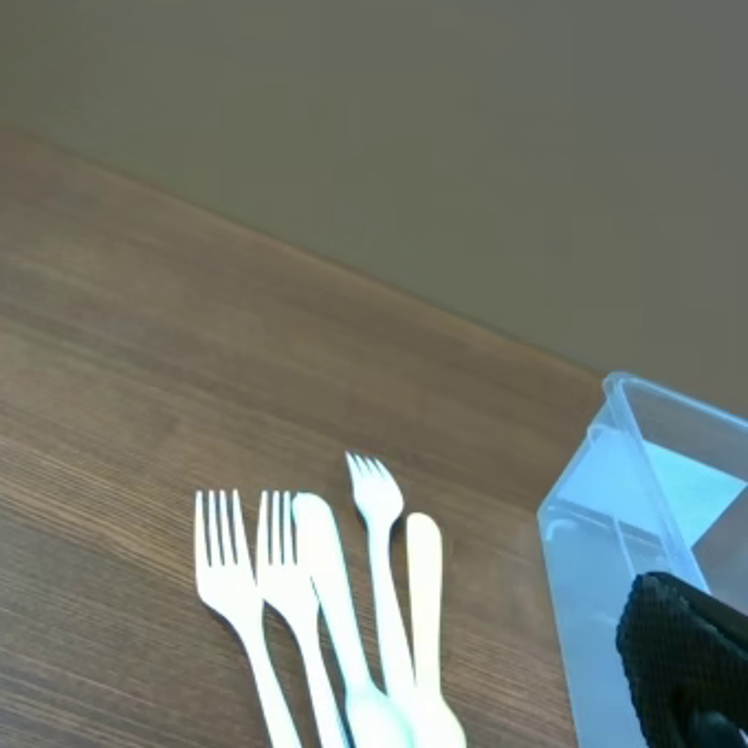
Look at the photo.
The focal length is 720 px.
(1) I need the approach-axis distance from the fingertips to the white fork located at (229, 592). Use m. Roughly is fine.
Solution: 0.16
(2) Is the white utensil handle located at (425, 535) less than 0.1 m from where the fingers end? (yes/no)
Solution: no
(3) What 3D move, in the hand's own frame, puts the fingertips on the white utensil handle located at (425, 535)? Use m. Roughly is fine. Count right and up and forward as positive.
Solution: (0.07, -0.17, 0.22)
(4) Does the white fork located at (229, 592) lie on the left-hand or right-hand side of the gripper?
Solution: left
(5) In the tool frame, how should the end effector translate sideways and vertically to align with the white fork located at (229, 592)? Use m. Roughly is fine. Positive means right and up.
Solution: (-0.03, -0.15)
